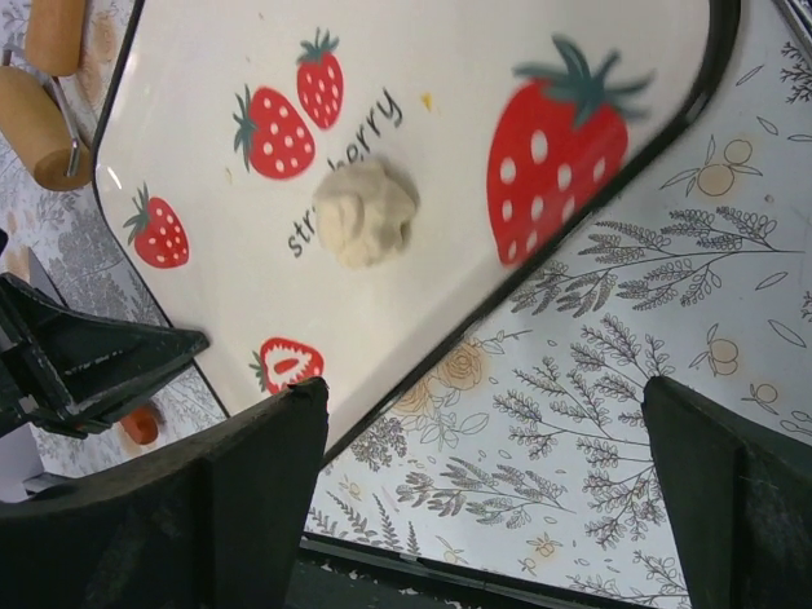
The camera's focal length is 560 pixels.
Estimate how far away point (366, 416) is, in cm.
31.3
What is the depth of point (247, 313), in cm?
34.7
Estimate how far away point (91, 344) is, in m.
0.340
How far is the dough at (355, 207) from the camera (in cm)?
26.6
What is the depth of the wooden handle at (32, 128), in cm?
38.6
